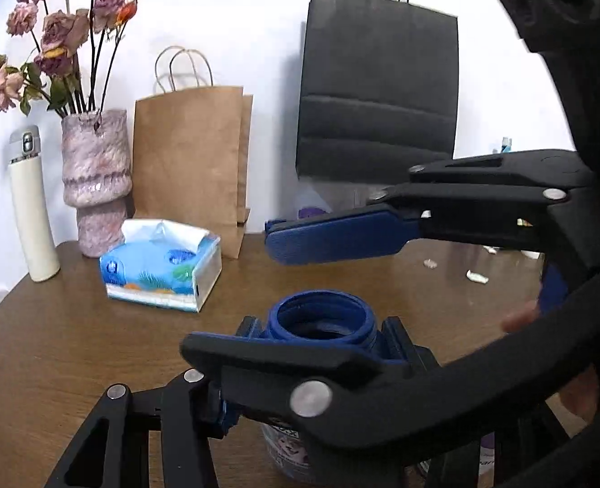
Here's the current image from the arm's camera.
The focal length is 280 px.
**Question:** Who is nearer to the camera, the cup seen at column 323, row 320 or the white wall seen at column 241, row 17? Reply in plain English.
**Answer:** Of the cup seen at column 323, row 320 and the white wall seen at column 241, row 17, the shallower in depth is the cup.

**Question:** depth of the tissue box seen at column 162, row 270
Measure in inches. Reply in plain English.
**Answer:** The range from the camera to the tissue box seen at column 162, row 270 is 10.7 in.

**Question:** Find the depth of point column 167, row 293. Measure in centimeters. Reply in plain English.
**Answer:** Point column 167, row 293 sits 27.7 cm from the camera.

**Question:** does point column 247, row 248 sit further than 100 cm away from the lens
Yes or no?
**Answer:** No.

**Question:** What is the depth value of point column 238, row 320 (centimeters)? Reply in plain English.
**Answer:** From the viewpoint of this photo, point column 238, row 320 is 28.7 cm away.

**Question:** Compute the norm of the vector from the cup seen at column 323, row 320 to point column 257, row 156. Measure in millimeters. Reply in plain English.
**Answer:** A straight line from the cup seen at column 323, row 320 to point column 257, row 156 would be 417 mm long.

